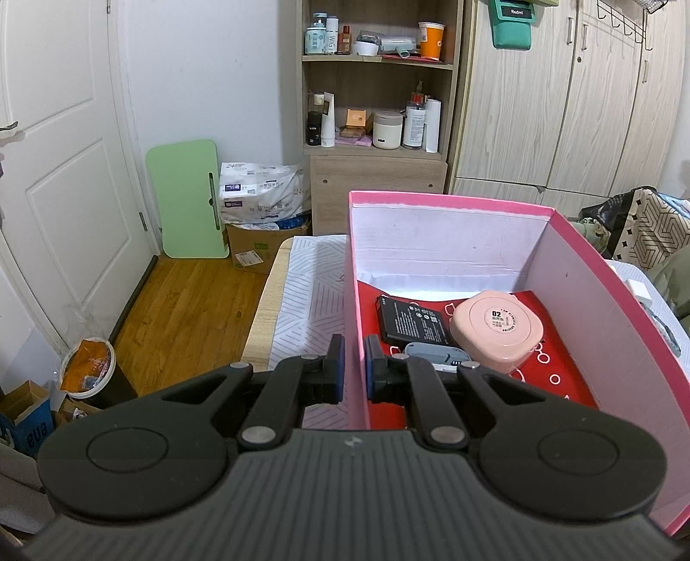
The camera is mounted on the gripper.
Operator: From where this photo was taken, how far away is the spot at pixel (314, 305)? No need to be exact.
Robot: It's roughly 30 centimeters from the lens.
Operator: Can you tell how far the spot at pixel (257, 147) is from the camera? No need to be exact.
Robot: Close to 130 centimeters.
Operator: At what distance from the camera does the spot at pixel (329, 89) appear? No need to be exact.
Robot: Looks like 109 centimeters.
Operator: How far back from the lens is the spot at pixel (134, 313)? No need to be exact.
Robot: Roughly 119 centimeters.
